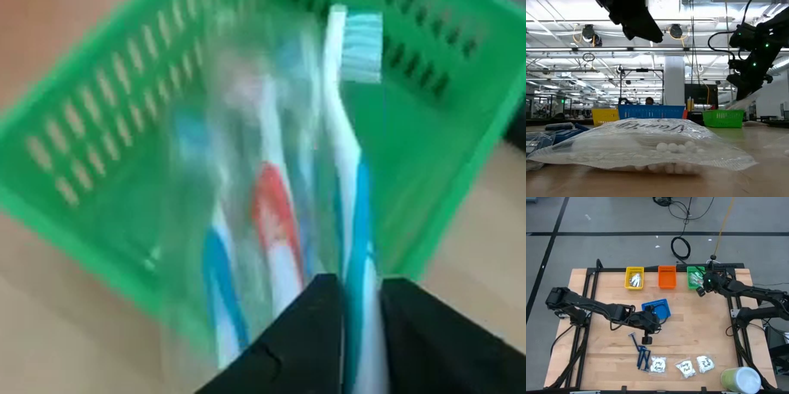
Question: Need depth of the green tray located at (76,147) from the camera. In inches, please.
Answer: 6.8 in

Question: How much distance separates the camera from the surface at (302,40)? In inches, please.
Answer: 8.2 in

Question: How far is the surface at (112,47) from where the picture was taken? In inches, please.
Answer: 6.5 in

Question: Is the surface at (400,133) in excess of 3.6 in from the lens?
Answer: yes

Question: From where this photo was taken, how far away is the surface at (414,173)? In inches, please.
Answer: 8.3 in

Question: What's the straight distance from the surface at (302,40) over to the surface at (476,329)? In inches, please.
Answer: 6.0 in

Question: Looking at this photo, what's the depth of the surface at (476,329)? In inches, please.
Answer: 3.0 in

